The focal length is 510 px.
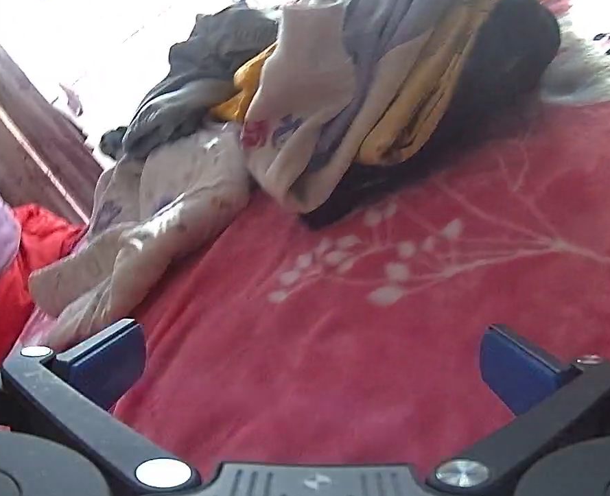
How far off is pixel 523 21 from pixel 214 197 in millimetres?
289

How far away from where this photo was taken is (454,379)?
190 millimetres

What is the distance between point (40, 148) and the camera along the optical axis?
201.3 cm

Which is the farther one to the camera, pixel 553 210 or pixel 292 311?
pixel 292 311

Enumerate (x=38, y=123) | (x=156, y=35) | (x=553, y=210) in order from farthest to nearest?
(x=156, y=35) > (x=38, y=123) > (x=553, y=210)

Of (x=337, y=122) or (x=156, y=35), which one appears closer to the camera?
(x=337, y=122)

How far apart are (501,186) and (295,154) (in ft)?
0.424

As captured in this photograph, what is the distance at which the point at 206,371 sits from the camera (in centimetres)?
29.8

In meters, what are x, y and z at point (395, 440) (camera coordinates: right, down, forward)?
(0.034, 0.075, 0.185)

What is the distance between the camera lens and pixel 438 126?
11.24 inches

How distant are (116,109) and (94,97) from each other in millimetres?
177

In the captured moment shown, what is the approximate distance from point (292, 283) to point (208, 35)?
50.2cm

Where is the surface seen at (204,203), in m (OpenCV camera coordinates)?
(-0.088, -0.038, 0.437)

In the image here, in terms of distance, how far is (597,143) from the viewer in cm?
23.1

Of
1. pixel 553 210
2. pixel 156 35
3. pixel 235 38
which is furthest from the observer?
pixel 156 35

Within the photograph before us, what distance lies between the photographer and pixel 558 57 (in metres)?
0.313

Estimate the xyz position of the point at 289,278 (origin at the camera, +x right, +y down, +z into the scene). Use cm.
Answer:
(-1.0, 1.9, 32.1)

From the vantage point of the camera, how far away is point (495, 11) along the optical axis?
26.4 centimetres

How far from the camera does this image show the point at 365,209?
327 millimetres

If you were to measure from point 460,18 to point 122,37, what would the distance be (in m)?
3.326

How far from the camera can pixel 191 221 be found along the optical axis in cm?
42.9

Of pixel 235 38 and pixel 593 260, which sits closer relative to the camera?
pixel 593 260
